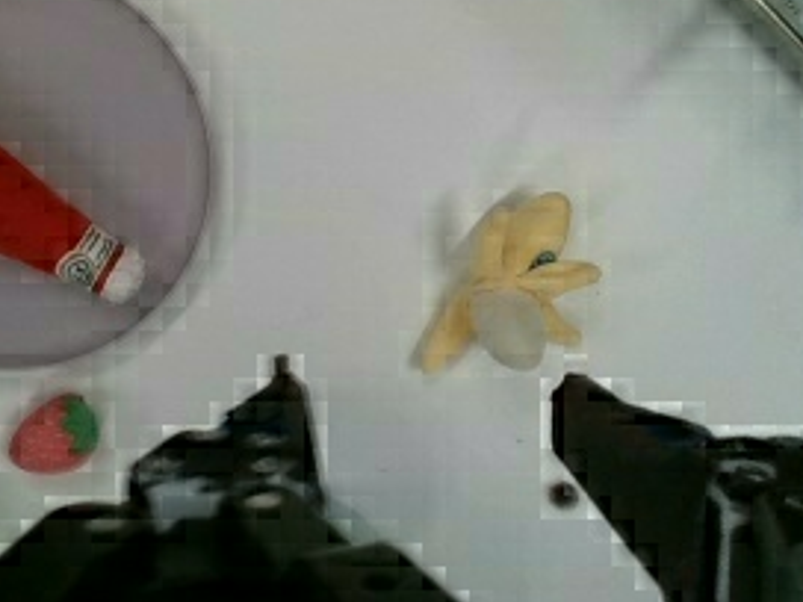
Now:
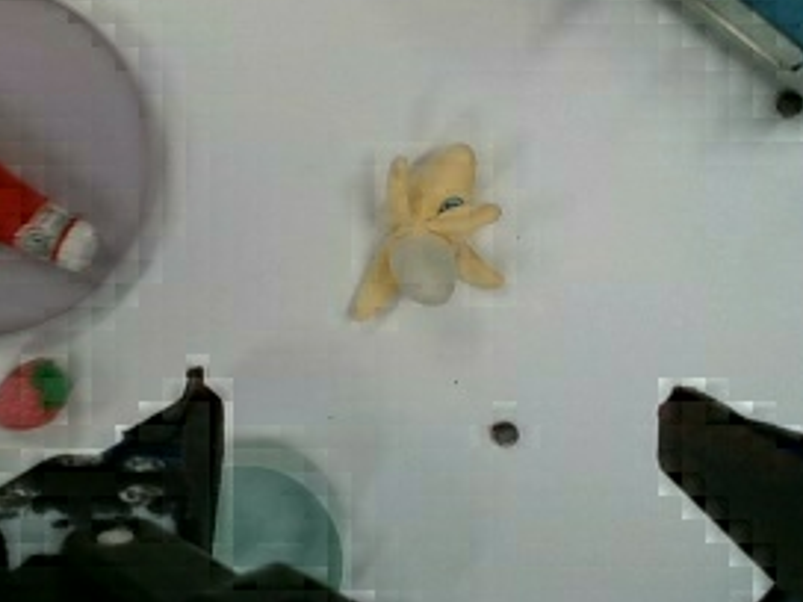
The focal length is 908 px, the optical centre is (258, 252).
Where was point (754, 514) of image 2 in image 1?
on the gripper
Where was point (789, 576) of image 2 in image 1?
on the gripper
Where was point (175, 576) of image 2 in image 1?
on the gripper
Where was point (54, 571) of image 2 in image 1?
on the gripper
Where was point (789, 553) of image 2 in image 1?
on the gripper
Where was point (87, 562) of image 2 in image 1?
on the gripper
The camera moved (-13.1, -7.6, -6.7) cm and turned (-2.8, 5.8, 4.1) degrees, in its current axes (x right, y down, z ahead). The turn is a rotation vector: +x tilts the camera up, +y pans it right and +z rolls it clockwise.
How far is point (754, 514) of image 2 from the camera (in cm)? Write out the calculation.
Match in image 1: it moves with the camera, so can't triangulate
Estimated depth ≈ 13.7 cm
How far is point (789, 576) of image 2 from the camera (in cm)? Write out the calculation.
Match in image 1: it moves with the camera, so can't triangulate
Estimated depth ≈ 12.9 cm
